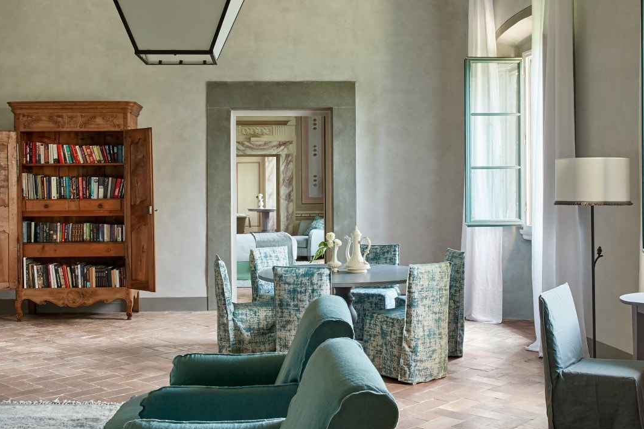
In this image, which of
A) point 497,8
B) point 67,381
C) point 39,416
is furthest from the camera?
point 497,8

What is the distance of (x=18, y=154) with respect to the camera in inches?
311

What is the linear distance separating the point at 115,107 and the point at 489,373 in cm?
460

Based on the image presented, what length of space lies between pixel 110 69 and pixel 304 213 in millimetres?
7840

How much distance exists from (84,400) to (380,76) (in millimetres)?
5039

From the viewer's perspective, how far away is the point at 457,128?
28.4 feet

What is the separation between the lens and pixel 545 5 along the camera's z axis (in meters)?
6.22

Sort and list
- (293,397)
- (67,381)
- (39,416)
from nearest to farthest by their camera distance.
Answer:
(293,397)
(39,416)
(67,381)

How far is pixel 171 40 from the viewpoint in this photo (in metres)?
2.32

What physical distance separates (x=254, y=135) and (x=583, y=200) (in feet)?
38.4

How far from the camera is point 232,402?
108 inches

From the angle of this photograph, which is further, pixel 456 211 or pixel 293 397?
pixel 456 211

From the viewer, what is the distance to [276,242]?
12.3 m

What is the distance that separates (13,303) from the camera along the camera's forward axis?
27.8ft

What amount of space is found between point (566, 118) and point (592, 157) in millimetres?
605

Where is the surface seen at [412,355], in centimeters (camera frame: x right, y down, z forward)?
(61, 94, 528)

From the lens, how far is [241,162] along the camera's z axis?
56.6 feet

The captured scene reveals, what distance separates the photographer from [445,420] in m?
4.51

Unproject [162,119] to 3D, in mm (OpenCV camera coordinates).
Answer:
(-1742, -1041, 8474)

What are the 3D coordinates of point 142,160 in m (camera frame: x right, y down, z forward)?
(-1.85, -0.56, 7.99)

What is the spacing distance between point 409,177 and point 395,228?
23.5 inches

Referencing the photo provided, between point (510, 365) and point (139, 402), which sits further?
point (510, 365)

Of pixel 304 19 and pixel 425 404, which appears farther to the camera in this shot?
pixel 304 19
